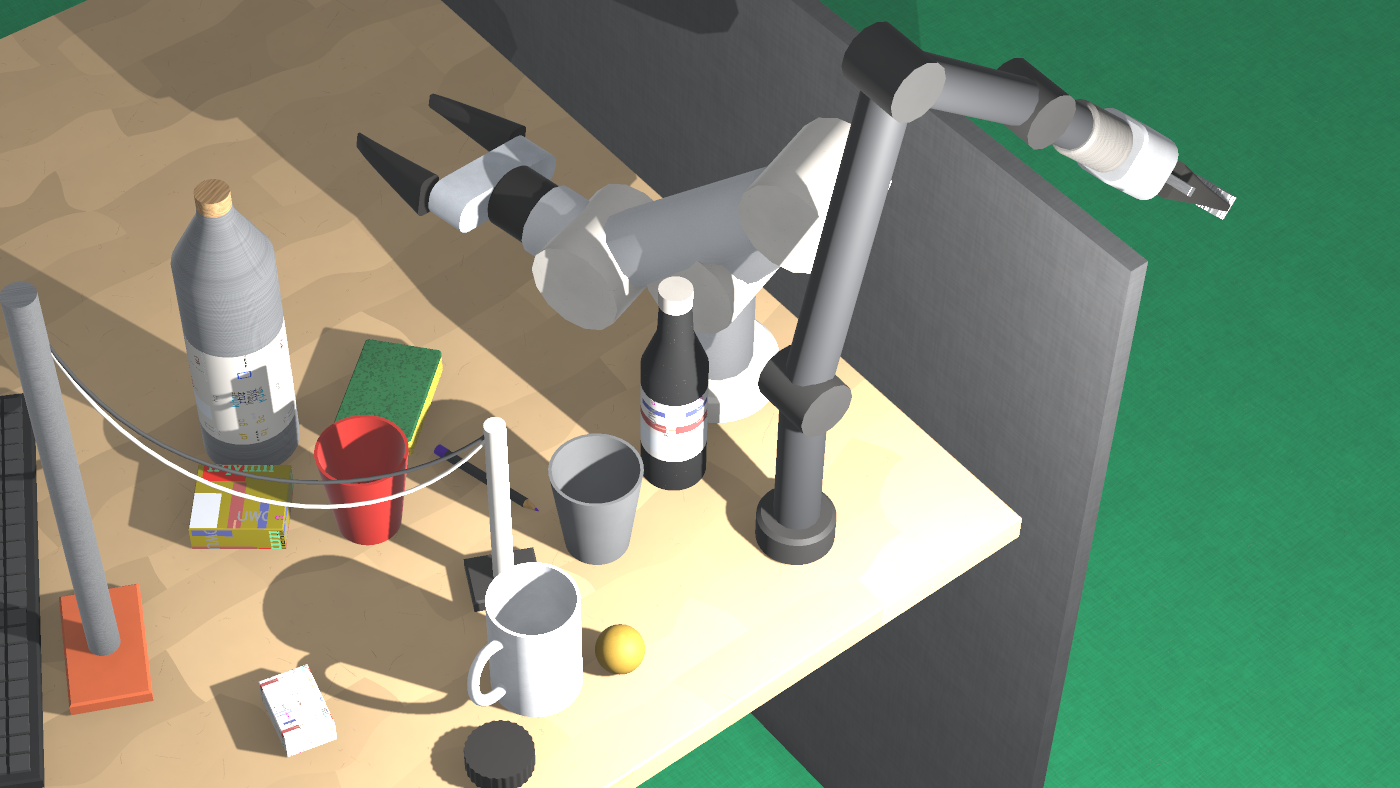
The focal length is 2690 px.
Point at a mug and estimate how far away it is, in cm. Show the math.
Location: (531, 660)
Edge pixels: (517, 713), (550, 565)
Size in the image = √((550 - 517)² + (713 - 565)²) = 152 px
True size ≈ 13.0 cm
Depth = focal length × true size / size in the image = 2690 × 13.0 / 152 = 230.1 cm
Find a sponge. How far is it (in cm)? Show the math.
Location: (393, 385)
Edge pixels: (352, 375), (429, 405)
Size in the image = √((429 - 352)² + (405 - 375)²) = 83 px
True size ≈ 8.0 cm
Depth = focal length × true size / size in the image = 2690 × 8.0 / 83 = 259.3 cm
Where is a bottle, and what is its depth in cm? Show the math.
Location: (235, 334)
Edge pixels: (183, 330), (283, 316)
Size in the image = √((283 - 183)² + (330 - 316)²) = 101 px
True size ≈ 8.6 cm
Depth = focal length × true size / size in the image = 2690 × 8.6 / 101 = 229.0 cm
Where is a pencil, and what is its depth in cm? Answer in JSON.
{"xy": [482, 477], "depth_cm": 242.9}
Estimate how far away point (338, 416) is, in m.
2.452
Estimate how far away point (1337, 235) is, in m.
3.893
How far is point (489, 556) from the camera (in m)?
2.361
